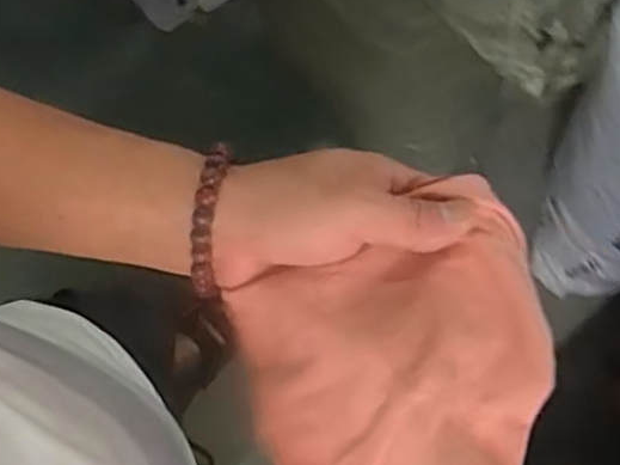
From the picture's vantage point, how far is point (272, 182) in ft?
1.09

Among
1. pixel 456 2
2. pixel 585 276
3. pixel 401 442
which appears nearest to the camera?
pixel 401 442

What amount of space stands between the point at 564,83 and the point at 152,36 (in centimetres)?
81.6

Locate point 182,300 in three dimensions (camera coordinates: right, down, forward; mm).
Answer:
(-202, 108, 1255)

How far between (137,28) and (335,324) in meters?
1.32

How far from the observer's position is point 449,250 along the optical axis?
13.24 inches

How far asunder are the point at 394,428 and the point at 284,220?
94mm

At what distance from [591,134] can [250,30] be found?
2.257 feet

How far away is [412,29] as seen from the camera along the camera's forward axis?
107.3 cm

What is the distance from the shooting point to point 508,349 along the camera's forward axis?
1.099 feet

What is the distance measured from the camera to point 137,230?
1.136 feet

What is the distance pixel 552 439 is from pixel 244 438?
1.584ft

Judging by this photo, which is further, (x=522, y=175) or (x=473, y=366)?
(x=522, y=175)

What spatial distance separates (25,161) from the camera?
1.114ft

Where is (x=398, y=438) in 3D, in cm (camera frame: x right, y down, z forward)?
(3.5, 8.1, 31.1)

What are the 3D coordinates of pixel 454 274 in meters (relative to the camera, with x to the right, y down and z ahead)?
(0.061, 0.018, 0.336)

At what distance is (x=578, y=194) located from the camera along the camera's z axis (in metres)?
1.20

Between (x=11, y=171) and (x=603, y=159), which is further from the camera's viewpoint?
(x=603, y=159)

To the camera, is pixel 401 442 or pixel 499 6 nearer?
pixel 401 442

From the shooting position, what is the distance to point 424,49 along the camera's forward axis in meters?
1.12

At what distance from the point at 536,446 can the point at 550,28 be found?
64.0cm

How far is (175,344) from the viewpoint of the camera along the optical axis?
1267 millimetres

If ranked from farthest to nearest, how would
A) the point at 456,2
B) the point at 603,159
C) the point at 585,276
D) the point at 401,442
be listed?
the point at 585,276
the point at 603,159
the point at 456,2
the point at 401,442
